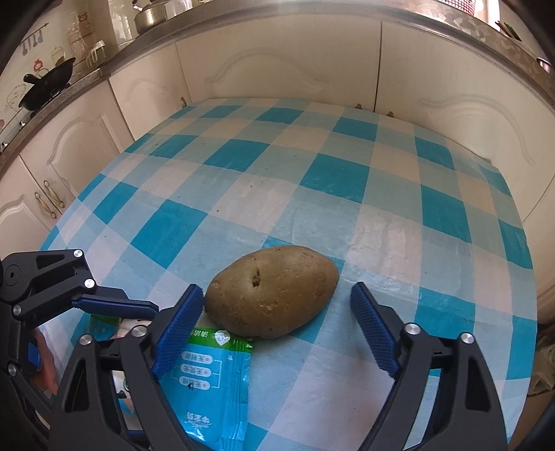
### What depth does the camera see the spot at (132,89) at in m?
0.434 metres

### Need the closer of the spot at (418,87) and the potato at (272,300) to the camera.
the potato at (272,300)

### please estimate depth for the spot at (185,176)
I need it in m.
0.205 metres

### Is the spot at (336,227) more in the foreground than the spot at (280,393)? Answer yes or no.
no

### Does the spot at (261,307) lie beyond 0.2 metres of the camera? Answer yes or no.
no

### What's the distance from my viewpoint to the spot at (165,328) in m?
0.070 metres

